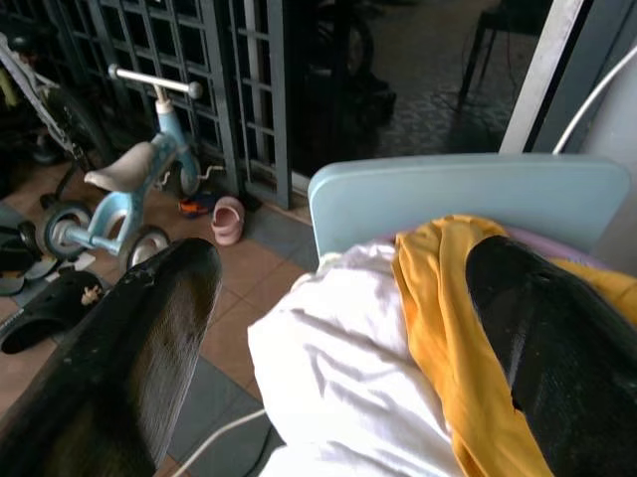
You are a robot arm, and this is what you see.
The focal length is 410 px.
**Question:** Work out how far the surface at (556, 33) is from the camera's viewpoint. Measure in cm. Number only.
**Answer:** 73.9

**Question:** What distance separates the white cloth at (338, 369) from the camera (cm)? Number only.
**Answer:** 28.1

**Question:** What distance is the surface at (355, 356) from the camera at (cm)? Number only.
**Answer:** 28.4

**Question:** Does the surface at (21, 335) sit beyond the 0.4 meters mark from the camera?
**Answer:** yes

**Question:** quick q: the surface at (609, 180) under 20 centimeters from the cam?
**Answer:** no

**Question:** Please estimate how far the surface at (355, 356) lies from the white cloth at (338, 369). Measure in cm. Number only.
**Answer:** 1.5

